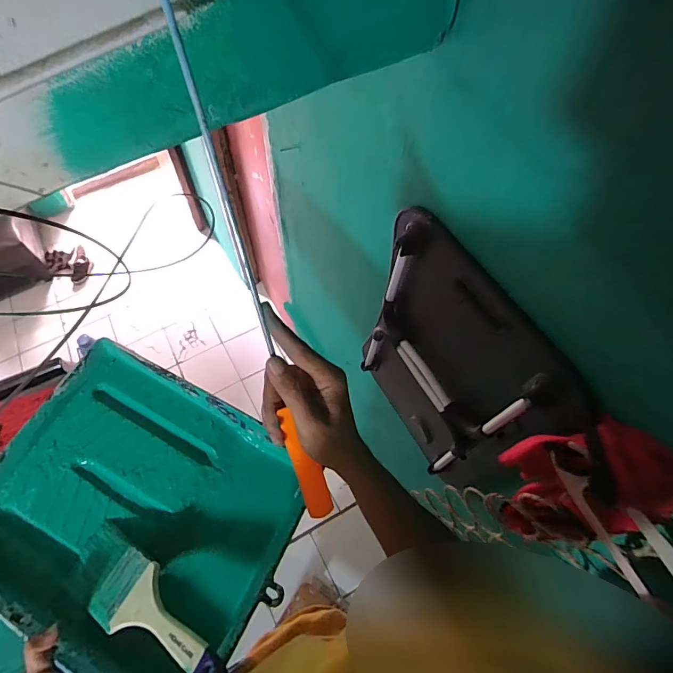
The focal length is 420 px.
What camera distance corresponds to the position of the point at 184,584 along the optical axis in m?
0.461

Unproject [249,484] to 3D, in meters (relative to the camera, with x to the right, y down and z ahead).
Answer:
(-0.109, 0.182, 0.517)

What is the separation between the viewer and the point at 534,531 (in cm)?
71.0

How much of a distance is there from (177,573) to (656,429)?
519 millimetres

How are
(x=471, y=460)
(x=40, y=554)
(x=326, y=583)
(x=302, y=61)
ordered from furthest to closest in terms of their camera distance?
(x=326, y=583)
(x=471, y=460)
(x=40, y=554)
(x=302, y=61)

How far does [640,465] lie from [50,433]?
0.693m

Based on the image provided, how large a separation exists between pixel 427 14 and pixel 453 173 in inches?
7.03

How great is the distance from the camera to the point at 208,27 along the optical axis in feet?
1.048

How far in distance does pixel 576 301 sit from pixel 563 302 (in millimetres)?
23

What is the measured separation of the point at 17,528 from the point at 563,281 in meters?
0.666

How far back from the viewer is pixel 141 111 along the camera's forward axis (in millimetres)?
341

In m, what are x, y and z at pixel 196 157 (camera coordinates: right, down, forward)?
(-0.899, -1.141, 2.589)

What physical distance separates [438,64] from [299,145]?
53.0 cm

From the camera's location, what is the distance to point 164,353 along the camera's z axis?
275.3cm

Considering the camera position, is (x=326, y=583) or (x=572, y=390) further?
(x=326, y=583)

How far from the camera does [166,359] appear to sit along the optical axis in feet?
8.972

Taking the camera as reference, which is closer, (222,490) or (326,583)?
(222,490)

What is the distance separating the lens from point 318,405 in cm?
33.3

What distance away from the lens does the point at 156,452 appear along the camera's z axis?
0.512m

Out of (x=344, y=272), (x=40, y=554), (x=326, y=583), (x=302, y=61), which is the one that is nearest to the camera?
(x=302, y=61)

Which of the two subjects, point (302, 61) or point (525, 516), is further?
point (525, 516)

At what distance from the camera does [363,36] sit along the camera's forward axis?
0.400 m

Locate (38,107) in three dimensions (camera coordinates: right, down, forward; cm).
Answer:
(-22.9, -17.5, 29.9)
